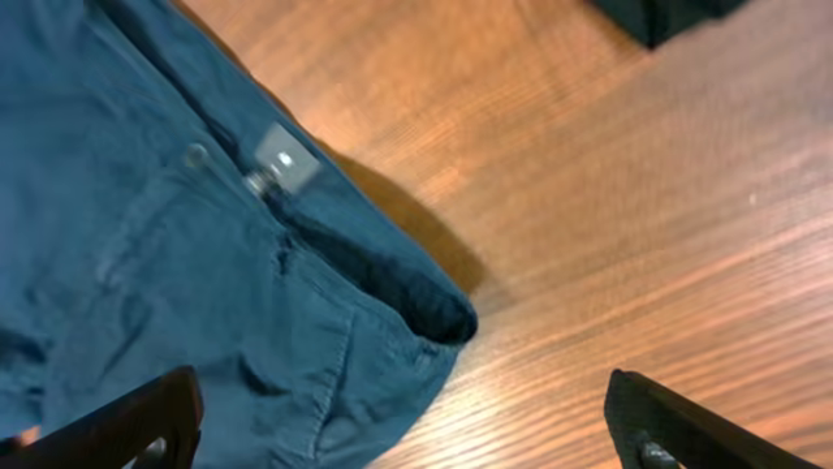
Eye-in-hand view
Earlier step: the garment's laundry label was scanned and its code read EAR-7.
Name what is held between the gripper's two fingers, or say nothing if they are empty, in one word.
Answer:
nothing
In which lateral direction, left or right, does the pale tag near [288, 159] sit relative to the gripper? Tell me briefly.
Answer:
The pale tag near [288, 159]? left.
Which way should the end effector shift to line up with the waistband button near [195, 155], left or right? Tell me briefly.
Answer:
Going by the photo, left.
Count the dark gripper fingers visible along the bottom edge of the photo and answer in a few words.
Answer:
two fingers
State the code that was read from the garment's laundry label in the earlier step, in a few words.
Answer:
EAR-7
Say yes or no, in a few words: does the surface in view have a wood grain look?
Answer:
Yes, it does
